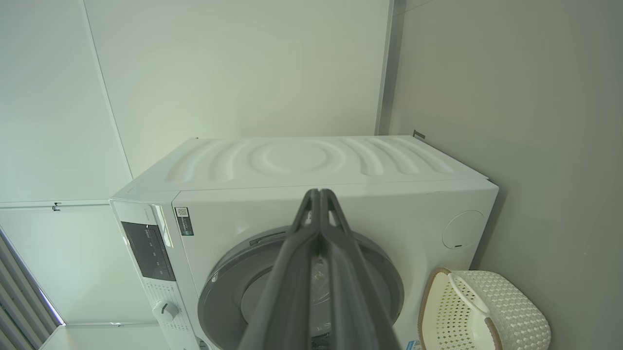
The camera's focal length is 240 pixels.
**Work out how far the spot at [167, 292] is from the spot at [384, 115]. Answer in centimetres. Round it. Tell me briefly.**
The spot at [384, 115] lies at a distance from the spot at [167, 292] of about 107cm.

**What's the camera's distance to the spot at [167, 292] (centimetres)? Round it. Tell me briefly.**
Along the camera's viewing axis, the spot at [167, 292] is 55cm out.

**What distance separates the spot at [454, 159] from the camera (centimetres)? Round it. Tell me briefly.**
The z-distance from the camera to the spot at [454, 159] is 70cm.

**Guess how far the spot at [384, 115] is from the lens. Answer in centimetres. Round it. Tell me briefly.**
Measured from the camera, the spot at [384, 115] is 111cm away.

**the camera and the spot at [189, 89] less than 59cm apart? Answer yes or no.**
no

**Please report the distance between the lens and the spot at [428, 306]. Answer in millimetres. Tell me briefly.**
Measured from the camera, the spot at [428, 306] is 624mm away.

